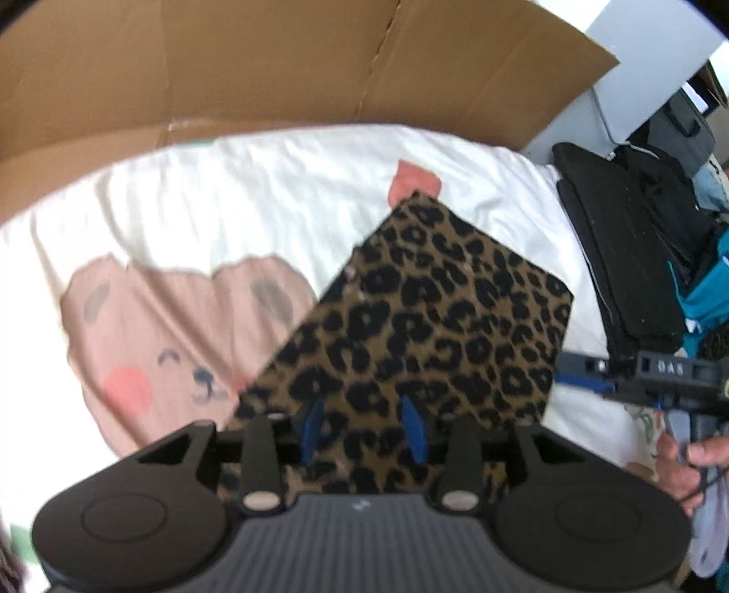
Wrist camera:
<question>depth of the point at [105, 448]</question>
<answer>15.9 centimeters.</answer>
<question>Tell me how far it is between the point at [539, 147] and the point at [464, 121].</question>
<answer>14.5 centimeters.</answer>
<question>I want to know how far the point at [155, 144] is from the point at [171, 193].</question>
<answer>9.9 centimeters.</answer>
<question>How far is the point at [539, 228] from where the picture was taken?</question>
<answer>31.3 centimeters.</answer>
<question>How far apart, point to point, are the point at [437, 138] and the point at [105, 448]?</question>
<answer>40.7 centimeters.</answer>
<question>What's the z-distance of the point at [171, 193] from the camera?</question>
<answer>22.5 centimeters.</answer>
